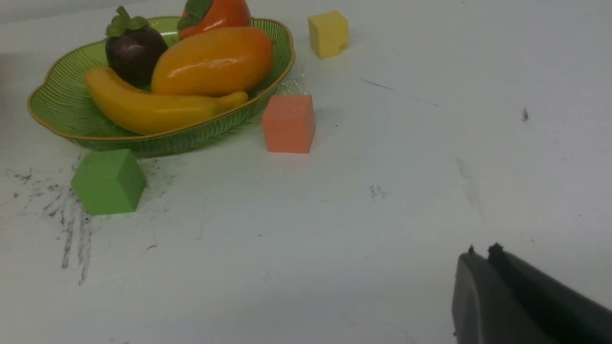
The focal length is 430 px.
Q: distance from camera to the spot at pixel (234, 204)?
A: ~31.9 centimeters
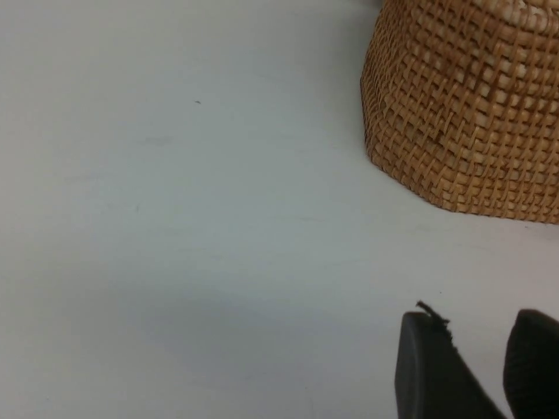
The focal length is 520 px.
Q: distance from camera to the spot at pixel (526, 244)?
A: ~29.3 centimeters
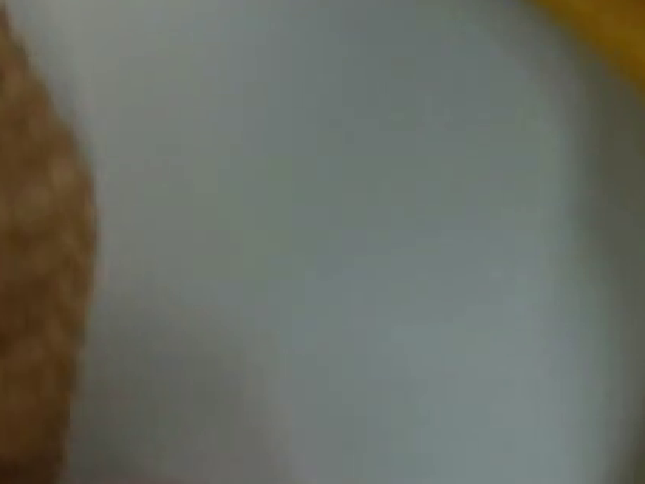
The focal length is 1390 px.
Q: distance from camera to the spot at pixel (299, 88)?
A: ~20.6 centimeters
